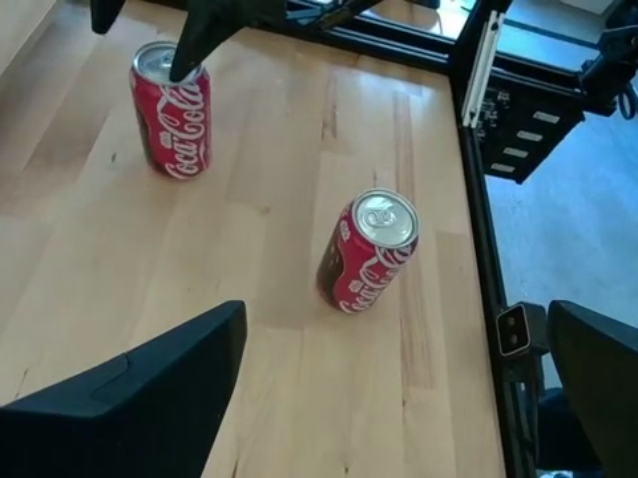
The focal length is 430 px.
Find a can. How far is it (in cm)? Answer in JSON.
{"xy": [370, 250], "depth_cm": 32.4}
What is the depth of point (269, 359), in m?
0.377
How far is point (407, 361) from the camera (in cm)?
41.0
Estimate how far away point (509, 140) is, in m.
0.760
